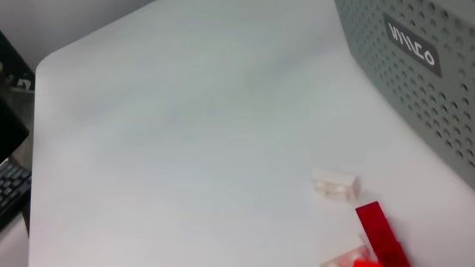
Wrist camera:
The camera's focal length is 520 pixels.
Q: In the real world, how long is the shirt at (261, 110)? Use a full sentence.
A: I don't see the shirt anywhere in the frame.
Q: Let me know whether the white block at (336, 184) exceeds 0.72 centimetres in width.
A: yep
